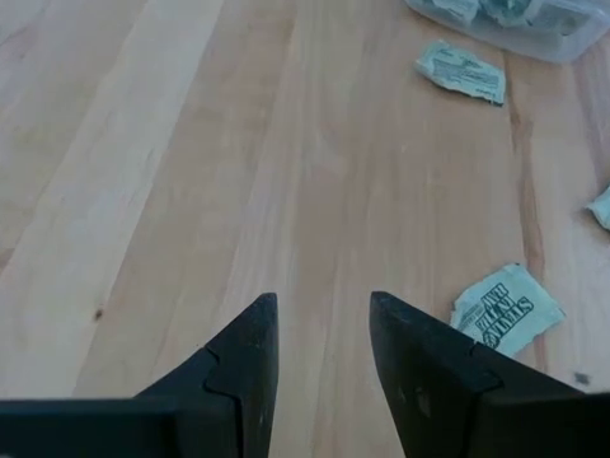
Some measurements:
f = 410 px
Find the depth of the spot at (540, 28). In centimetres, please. 27.6 cm
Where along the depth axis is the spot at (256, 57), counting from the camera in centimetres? 24.3 cm
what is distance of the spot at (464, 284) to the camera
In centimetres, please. 19.4 cm
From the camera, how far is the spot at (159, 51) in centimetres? 23.5 cm
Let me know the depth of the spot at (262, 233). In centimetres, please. 19.1 cm
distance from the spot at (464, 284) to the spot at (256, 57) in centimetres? 17.0 cm
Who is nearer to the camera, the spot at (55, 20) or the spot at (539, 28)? the spot at (55, 20)
